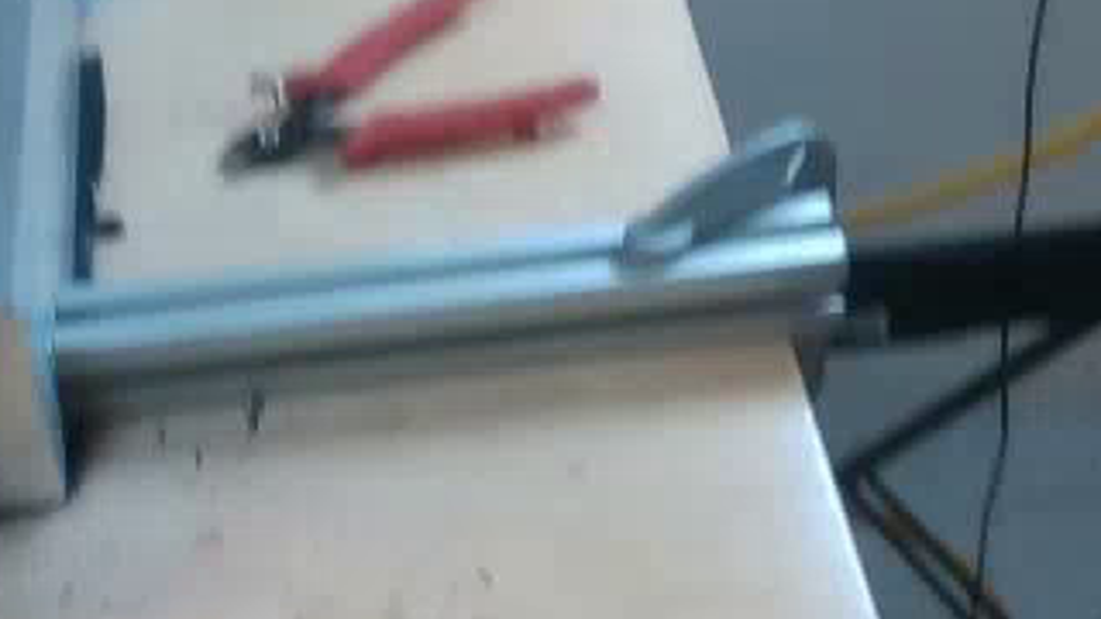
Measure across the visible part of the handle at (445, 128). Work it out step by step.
True size ≈ 9.1 cm
Edges: (342, 147), (593, 102)
Apparent size = √((593 - 342)² + (147 - 102)²) = 255 px
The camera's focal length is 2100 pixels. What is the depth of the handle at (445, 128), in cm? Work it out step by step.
Depth = focal length · true size / apparent size = 2100 · 9.1 / 255 = 74.9 cm
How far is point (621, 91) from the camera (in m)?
0.750
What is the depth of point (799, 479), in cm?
60.2
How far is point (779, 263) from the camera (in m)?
0.633
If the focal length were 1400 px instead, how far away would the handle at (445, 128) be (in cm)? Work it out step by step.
Depth = focal length · true size / apparent size = 1400 · 9.1 / 255 = 50.0 cm
